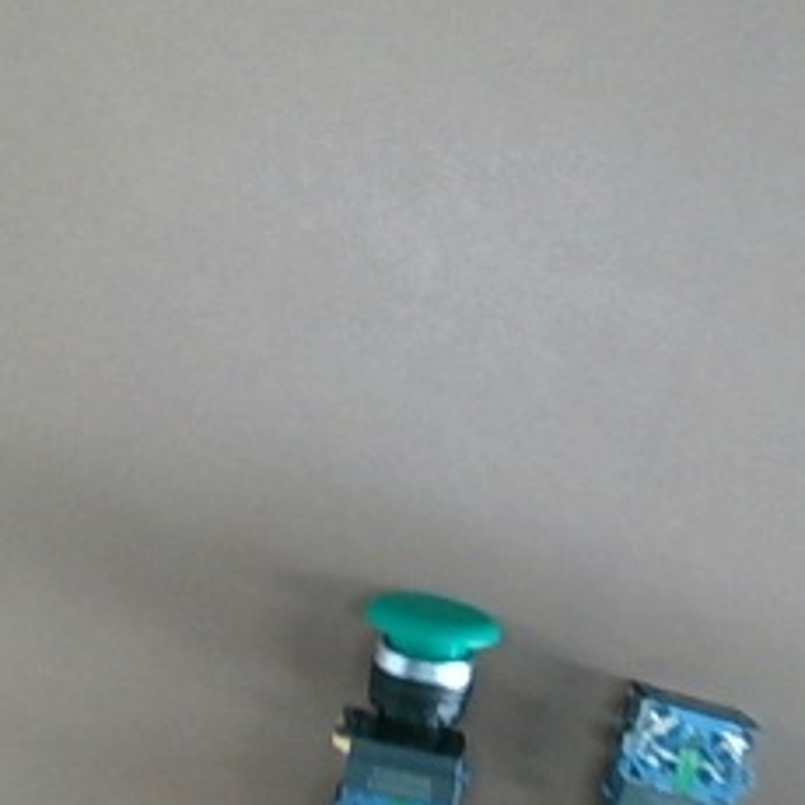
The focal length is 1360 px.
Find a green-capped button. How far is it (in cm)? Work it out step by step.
Position in the image: (421, 624)
Endpoints: (376, 626), (498, 626)
Size in the image = 498 − 376 = 122 px
Actual size ≈ 3.4 cm
Depth = focal length × actual size / size in the image = 1360 × 3.4 / 122 = 37.9 cm
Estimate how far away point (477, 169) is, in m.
0.395
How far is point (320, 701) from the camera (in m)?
0.405
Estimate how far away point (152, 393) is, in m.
0.404
